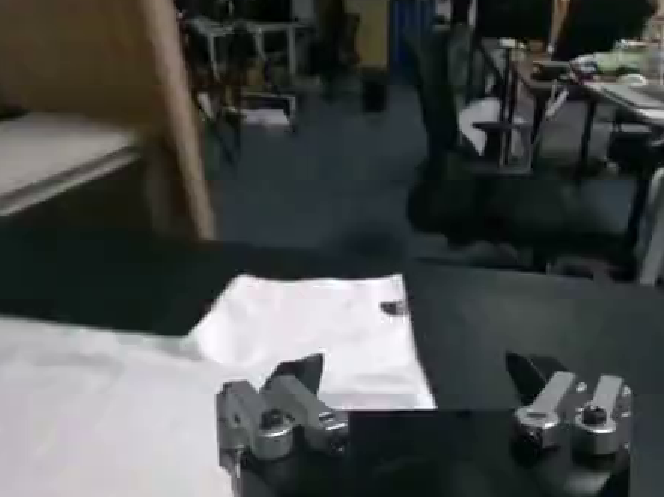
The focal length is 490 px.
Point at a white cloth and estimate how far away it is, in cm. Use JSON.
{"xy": [276, 322], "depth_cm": 45.9}
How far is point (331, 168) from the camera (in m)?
3.522
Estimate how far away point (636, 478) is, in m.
0.312
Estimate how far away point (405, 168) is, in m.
3.568
